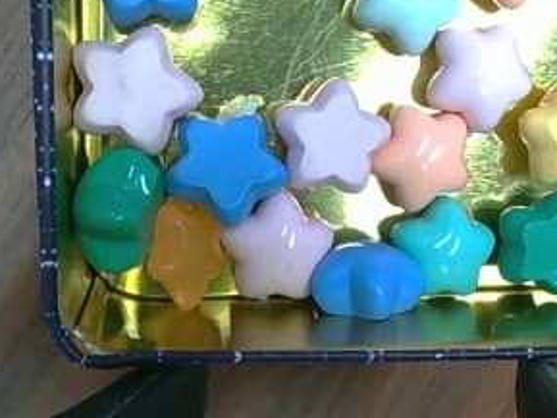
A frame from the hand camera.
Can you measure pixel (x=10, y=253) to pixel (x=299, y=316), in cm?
Looks like 6.4 centimetres.
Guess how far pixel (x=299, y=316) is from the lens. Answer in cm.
I'd say 14.9 centimetres.
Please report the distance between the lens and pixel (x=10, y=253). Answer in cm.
Somewhere near 16.8 centimetres.
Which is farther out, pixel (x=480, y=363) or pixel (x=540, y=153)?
It would be pixel (x=480, y=363).
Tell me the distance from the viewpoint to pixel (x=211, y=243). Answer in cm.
15.2 centimetres or so.
